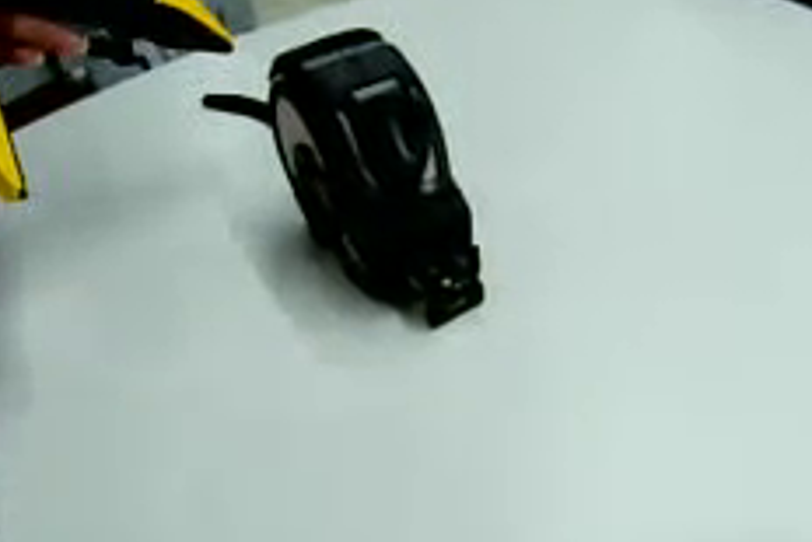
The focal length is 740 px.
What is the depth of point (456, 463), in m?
0.211
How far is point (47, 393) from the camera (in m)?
0.247
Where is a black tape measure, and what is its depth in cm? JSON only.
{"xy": [348, 113], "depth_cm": 23.3}
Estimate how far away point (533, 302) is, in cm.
26.3
